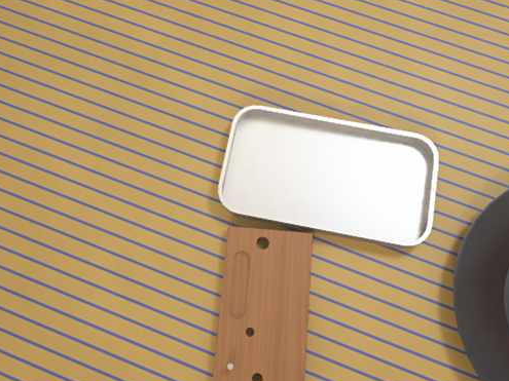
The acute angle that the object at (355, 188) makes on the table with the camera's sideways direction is 11°.
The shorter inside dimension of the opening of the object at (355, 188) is 8.5 cm.
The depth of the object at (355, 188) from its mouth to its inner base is 1.5 cm.
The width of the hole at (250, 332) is 0.7 cm.
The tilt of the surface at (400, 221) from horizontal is 0°.
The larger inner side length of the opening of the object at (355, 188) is 16.2 cm.
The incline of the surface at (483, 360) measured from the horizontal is 19°.
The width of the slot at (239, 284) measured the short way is 1.3 cm.
